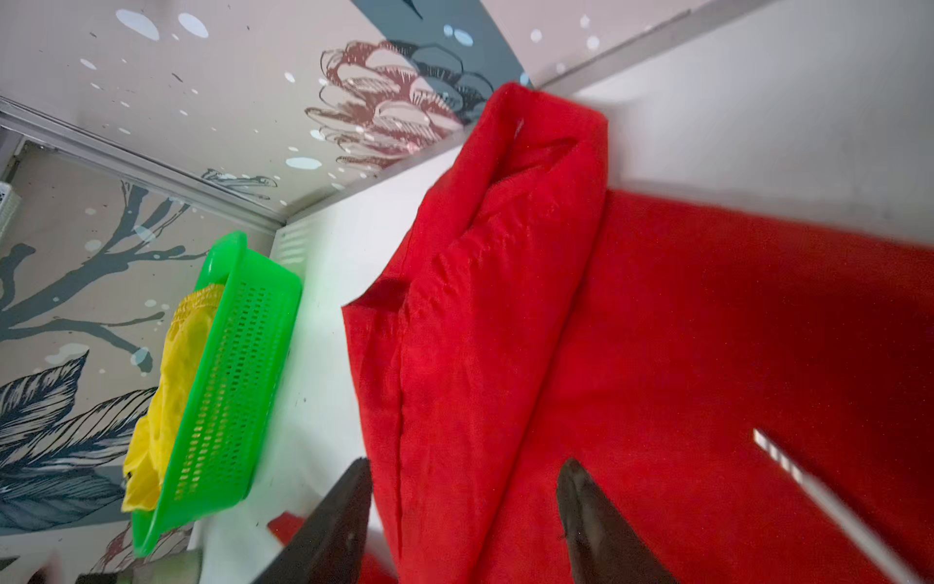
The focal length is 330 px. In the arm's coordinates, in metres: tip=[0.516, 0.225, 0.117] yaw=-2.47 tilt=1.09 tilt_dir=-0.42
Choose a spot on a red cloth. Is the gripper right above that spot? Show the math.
Red cloth: pixel (572, 319)
Where the gripper would land: (588, 463)
Error right in the image ≈ 0.003 m
Error up in the image ≈ 0.068 m
Image right, in the arm's axes = (cos(yaw), sin(yaw)) = (cos(-2.47), sin(-2.47)) = (-0.783, -0.622)
Image up, in the arm's axes = (-sin(yaw), cos(yaw)) = (0.622, -0.783)
Move = error right · image right + error up · image up = 0.003 · (-0.783, -0.622) + 0.068 · (0.622, -0.783) = (0.040, -0.055) m
Target = tip + move = (0.516, 0.225) + (0.040, -0.055) = (0.556, 0.170) m
Distance to move = √(0.040² + (-0.055)²) = 0.068 m
Lined up (within 0.02 m)? 0.068 ≥ 0.02, so no
